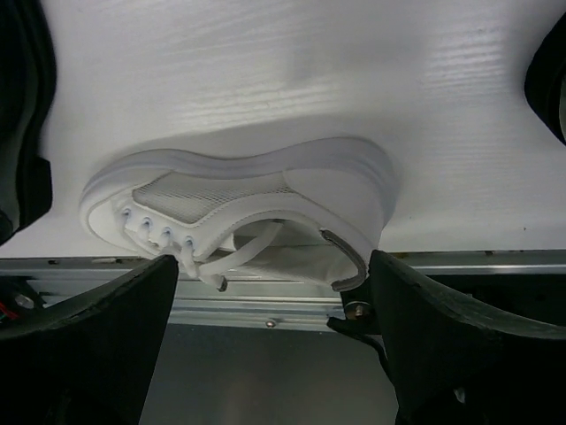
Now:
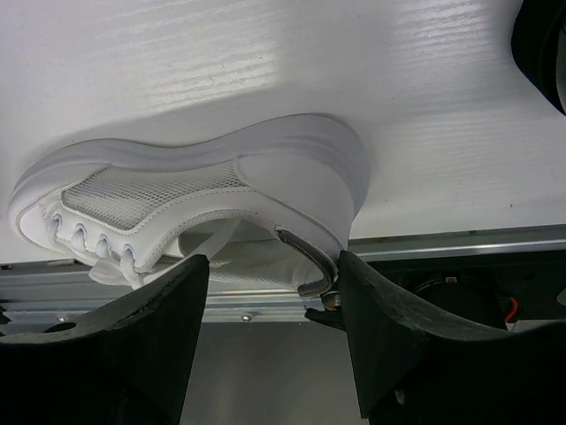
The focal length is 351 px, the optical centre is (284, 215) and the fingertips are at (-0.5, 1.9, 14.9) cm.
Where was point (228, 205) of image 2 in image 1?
[279, 207]
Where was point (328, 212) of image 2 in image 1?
[361, 218]
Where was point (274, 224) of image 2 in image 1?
[319, 225]
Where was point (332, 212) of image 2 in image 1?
[366, 219]
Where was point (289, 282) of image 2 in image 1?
[324, 279]
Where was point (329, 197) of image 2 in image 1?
[362, 205]
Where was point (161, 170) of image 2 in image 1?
[218, 177]
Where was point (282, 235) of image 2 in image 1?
[325, 234]
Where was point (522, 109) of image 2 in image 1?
[534, 143]
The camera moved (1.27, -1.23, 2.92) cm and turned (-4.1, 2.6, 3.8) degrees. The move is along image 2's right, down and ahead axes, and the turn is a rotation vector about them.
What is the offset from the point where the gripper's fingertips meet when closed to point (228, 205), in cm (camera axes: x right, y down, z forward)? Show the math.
Same point in image 1: (279, 207)
Lens distortion: small
Without the rotation = (279, 207) rotated by (4.1, -2.6, -3.8) degrees = (262, 183)
Disparity in x = 262 - 228 = 34 px
Pixels from centre = 262 - 284 = -22 px
Depth = (focal length * move right - pixels from centre * move ahead) / disparity = (351 * 1.27 - (-22) * 2.92) / 34 = (445.77 - (-64.24)) / 34 = 510.01 / 34 = 15.0 cm
Right of the camera = (x - centre x) * depth / focal length = (228 - 284) * 15.0 / 351 = -2.4 cm
Down from the camera = (y - centre y) * depth / focal length = (205 - 215) * 15.0 / 351 = -0.4 cm
Offset = (right, down, depth) - fingertips = (-2.4, -0.4, 15.0) - (-0.5, 1.9, 14.9) = (-1.9, -2.3, 0.1) cm
If I closed now, would that point be between the fingertips? no
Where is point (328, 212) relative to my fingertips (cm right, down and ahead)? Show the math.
Same point in image 1: (361, 218)
Lens distortion: small
Without the rotation = (361, 218) rotated by (4.1, -2.6, -3.8) degrees = (344, 188)
Disparity in y = 188 - 212 = -24 px
Pixels from centre = 188 - 215 = -27 px
Depth = (focal length * move down - pixels from centre * move ahead) / disparity = (351 * (-1.23) - (-27) * 2.92) / (-24) = (-431.73 - (-78.84)) / (-24) = -352.89 / (-24) = 14.7 cm
Right of the camera = (x - centre x) * depth / focal length = (328 - 284) * 14.7 / 351 = 1.8 cm
Down from the camera = (y - centre y) * depth / focal length = (212 - 215) * 14.7 / 351 = -0.1 cm
Offset = (right, down, depth) - fingertips = (1.8, -0.1, 14.7) - (-0.5, 1.9, 14.9) = (2.3, -2.0, -0.2) cm
If I closed now, would that point be between the fingertips? maybe
